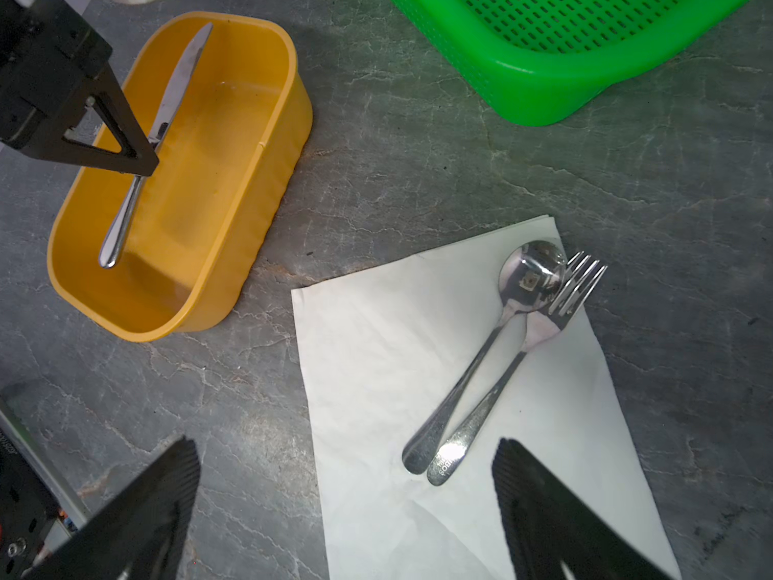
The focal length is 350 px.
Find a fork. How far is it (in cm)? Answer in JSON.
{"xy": [548, 322], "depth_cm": 22.1}
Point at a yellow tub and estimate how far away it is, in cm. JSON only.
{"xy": [242, 124], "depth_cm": 33.3}
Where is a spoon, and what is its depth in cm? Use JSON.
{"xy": [531, 275], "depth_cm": 22.5}
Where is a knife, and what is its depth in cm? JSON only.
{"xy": [187, 62], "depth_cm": 27.8}
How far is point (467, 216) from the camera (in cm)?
25.4
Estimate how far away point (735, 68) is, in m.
0.23
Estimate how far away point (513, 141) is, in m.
0.26
